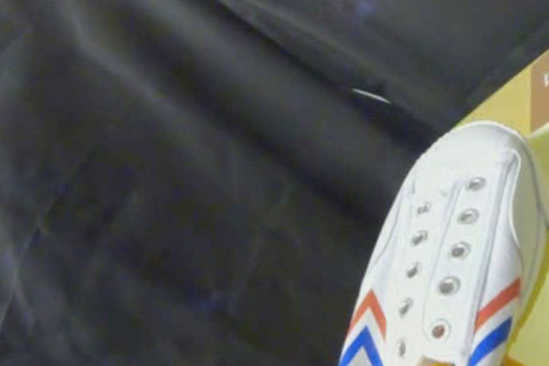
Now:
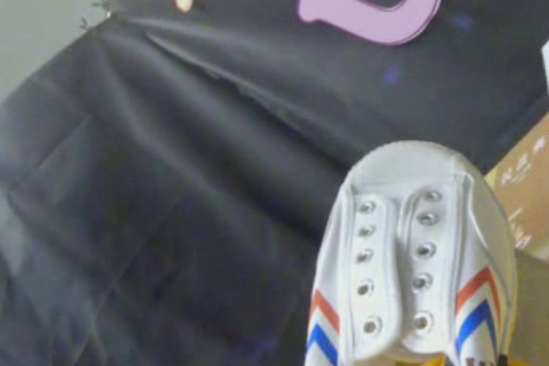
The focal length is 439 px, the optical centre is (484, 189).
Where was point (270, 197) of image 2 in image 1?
[234, 111]
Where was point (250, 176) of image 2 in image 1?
[211, 89]
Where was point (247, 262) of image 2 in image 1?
[203, 191]
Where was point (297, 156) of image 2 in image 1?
[267, 64]
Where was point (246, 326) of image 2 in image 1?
[201, 272]
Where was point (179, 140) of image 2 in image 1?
[132, 49]
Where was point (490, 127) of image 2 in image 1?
[501, 41]
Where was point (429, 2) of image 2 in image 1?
out of view
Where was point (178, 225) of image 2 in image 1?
[122, 146]
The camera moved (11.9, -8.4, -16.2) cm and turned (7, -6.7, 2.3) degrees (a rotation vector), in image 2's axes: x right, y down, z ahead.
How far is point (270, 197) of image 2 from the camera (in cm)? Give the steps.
In image 1: (234, 111)
Lens distortion: too large to triangulate
Estimated depth ≈ 104.0 cm
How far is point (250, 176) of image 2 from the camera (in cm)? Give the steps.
In image 1: (211, 89)
Lens distortion: too large to triangulate
Estimated depth ≈ 104.2 cm
